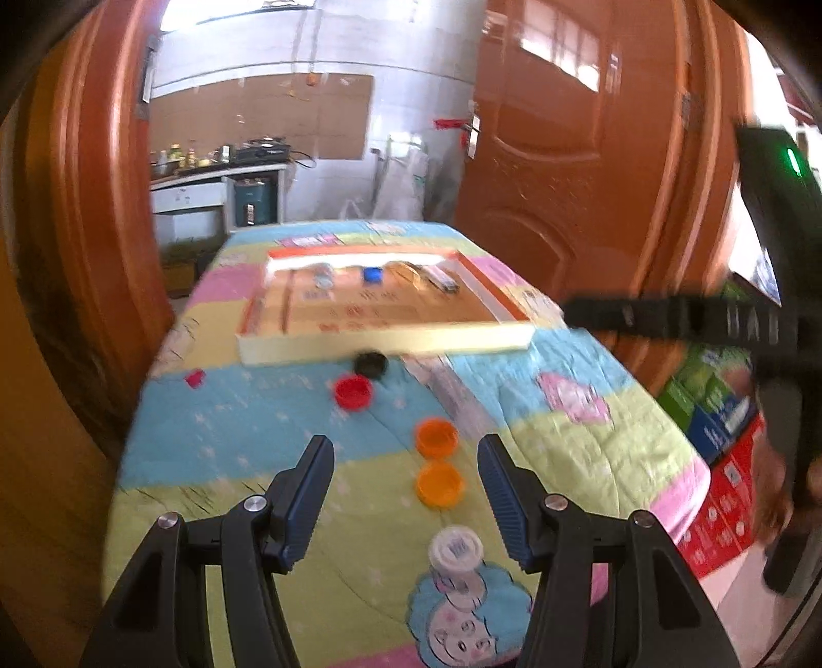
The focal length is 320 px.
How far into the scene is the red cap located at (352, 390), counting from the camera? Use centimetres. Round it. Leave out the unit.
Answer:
25
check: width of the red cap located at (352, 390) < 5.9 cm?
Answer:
Yep.
